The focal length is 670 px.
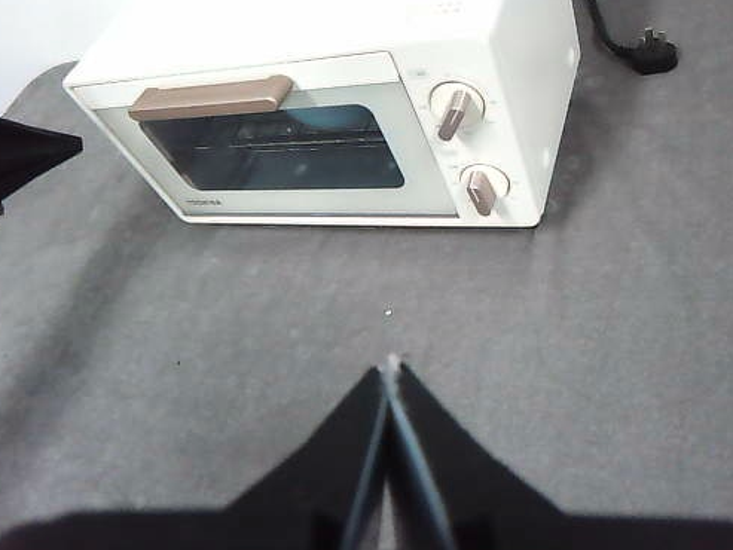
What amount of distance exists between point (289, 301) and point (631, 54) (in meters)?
0.380

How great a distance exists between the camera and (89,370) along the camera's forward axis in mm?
630

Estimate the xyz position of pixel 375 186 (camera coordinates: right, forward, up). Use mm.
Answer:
(7, 530, 71)

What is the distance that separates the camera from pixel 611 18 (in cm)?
65.6

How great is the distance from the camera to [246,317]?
59.8cm

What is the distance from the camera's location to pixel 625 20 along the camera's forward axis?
2.121ft

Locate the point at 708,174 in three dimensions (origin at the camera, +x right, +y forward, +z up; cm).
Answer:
(26.3, 50.4, 7.7)

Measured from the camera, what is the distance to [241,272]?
63.6 centimetres

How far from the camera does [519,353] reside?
1.562 ft

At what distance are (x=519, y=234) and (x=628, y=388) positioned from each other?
0.519ft

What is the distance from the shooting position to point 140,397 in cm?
58.7

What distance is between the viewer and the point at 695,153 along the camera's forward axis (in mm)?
521

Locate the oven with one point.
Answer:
(354, 2)

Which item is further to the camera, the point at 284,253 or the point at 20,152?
the point at 284,253

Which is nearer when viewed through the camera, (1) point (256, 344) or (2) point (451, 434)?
(2) point (451, 434)

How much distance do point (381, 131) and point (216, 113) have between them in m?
0.116

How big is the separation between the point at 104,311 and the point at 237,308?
0.154m

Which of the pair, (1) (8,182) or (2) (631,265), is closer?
(2) (631,265)
